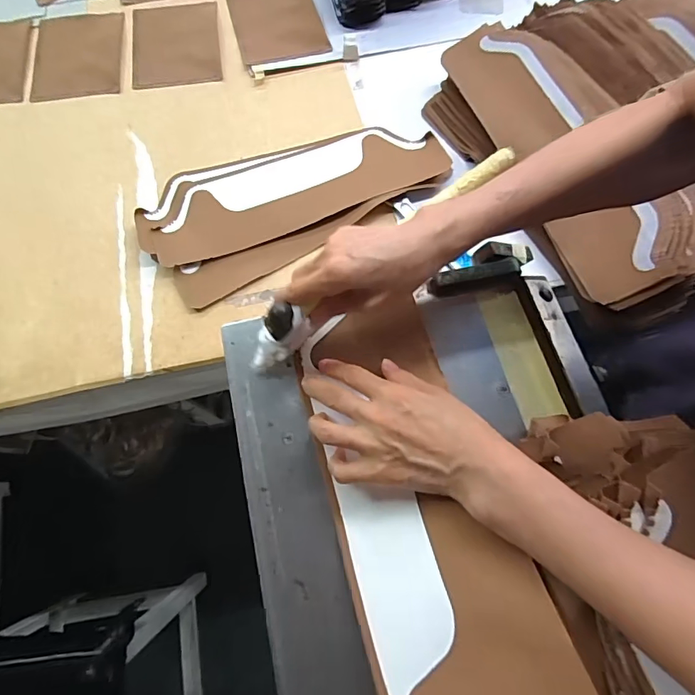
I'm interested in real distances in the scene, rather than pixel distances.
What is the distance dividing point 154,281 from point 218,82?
0.354 m

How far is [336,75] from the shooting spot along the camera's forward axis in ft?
2.251

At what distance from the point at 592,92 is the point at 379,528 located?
584 mm

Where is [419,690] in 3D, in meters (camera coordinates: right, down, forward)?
(0.042, 0.212, 0.328)

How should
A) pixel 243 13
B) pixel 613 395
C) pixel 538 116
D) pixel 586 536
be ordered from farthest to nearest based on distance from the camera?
1. pixel 243 13
2. pixel 538 116
3. pixel 613 395
4. pixel 586 536

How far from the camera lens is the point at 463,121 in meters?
0.658

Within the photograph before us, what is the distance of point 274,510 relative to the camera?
0.397 m

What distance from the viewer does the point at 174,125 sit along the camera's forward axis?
2.124 ft

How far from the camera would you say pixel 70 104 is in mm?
633

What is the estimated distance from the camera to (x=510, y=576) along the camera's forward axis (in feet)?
1.082

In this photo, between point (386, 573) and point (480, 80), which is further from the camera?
point (480, 80)

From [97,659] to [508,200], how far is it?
745mm

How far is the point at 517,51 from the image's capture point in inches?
24.03

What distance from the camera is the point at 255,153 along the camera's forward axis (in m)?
0.636

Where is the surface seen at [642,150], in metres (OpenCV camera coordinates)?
(0.207, -0.143, 0.336)

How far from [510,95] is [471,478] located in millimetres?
543

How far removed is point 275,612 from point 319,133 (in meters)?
0.590

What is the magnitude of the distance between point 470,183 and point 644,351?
282 mm

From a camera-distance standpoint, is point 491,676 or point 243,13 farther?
point 243,13

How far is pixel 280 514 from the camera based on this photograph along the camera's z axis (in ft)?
1.302

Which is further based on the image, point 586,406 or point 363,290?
point 586,406

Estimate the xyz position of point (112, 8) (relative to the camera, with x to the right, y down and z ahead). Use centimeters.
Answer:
(-41.6, -60.0, 69.7)

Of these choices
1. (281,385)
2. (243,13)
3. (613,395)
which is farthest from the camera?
(243,13)
